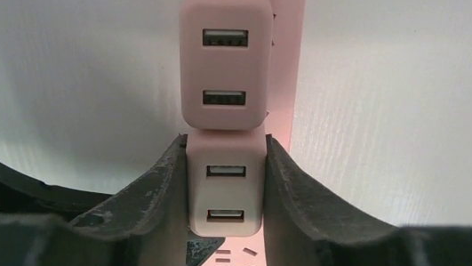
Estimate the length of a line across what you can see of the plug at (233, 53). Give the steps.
True span ≈ 2.5 cm
Endpoints: (180, 53), (269, 53)
Span in the image = 269 - 180 = 89 px
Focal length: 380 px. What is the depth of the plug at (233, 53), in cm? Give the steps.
Depth = focal length · true span / span in the image = 380 · 2.5 / 89 = 10.7 cm
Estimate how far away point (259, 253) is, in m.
0.202
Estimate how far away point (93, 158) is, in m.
0.209
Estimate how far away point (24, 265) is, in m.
0.032
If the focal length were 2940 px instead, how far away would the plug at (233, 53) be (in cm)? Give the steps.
Depth = focal length · true span / span in the image = 2940 · 2.5 / 89 = 82.6 cm
